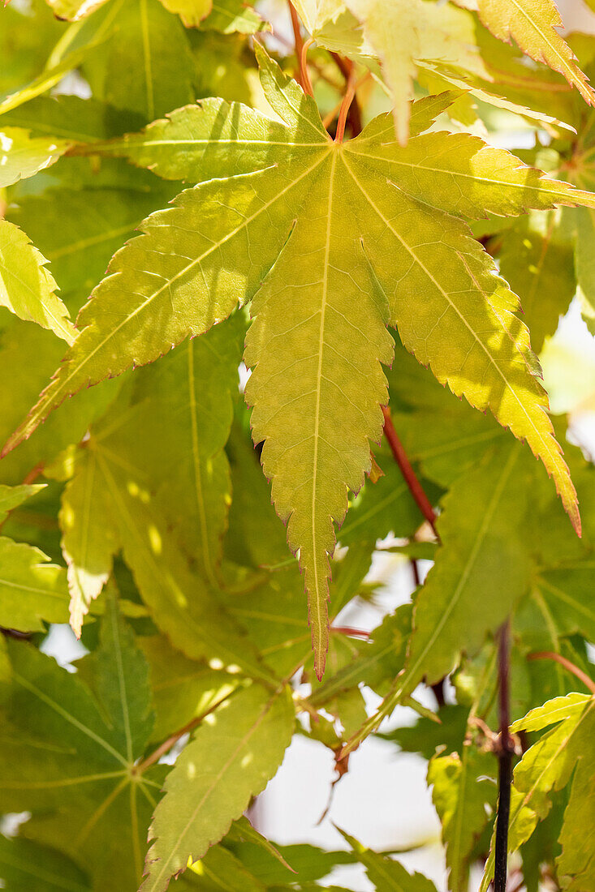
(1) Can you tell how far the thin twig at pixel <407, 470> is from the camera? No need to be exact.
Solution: 148 millimetres.
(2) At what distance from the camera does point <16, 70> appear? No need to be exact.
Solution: 158 millimetres.
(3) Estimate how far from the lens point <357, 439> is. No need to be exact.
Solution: 113 millimetres.
